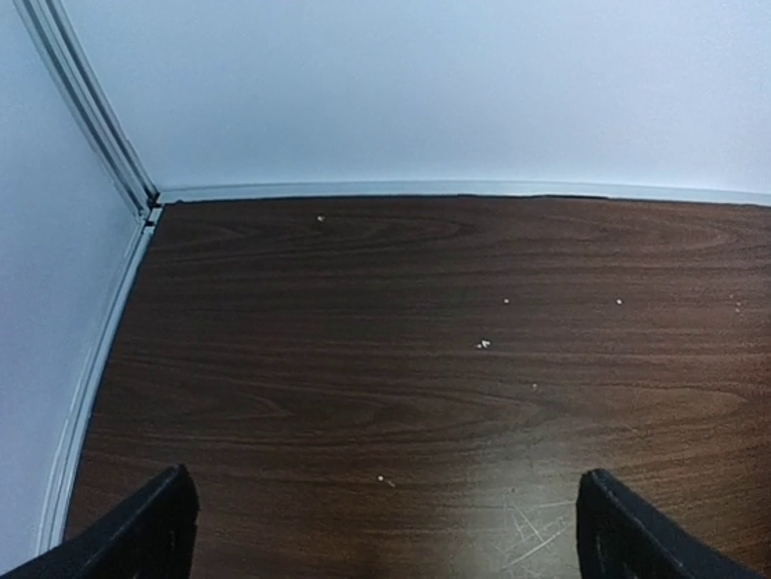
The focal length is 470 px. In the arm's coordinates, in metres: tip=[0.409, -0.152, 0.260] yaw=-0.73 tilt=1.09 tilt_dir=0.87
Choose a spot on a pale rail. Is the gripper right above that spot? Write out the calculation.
Pale rail: pixel (107, 330)
Going straight down, the gripper lands at: (404, 550)
Error right in the image ≈ -0.301 m
Error up in the image ≈ 0.183 m
Image right, in the arm's axes = (cos(yaw), sin(yaw)) = (cos(-0.73), sin(-0.73)) = (0.745, -0.667)
Image up, in the arm's axes = (-sin(yaw), cos(yaw)) = (0.667, 0.745)
Move = error right × image right + error up × image up = -0.301 × (0.745, -0.667) + 0.183 × (0.667, 0.745) = (-0.102, 0.337) m
Goal = tip + move = (0.409, -0.152) + (-0.102, 0.337) = (0.307, 0.185) m
Distance to move = √((-0.102)² + 0.337²) = 0.352 m
Lined up (within 0.02 m)? 0.352 ≥ 0.02, so no
